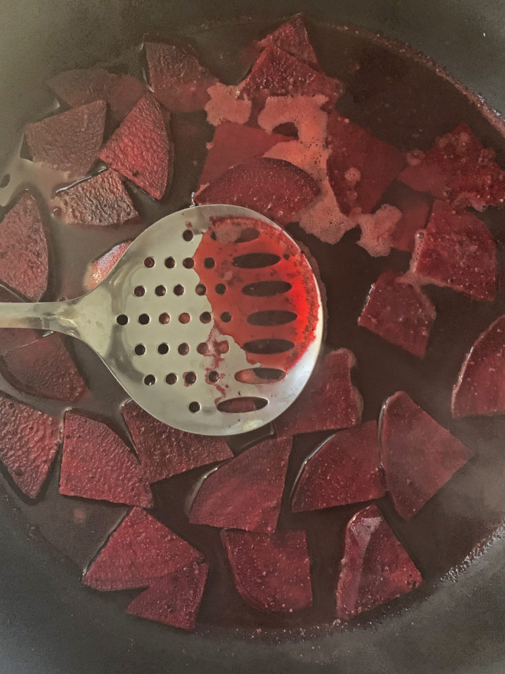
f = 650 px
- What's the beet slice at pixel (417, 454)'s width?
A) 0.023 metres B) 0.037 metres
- B)
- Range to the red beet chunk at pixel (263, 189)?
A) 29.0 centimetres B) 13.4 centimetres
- A)
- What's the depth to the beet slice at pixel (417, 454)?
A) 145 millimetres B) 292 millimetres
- B)
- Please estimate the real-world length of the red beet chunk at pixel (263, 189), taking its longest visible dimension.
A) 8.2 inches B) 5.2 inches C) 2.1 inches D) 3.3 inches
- C)
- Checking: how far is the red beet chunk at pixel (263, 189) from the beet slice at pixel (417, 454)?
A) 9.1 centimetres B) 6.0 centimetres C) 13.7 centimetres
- C)
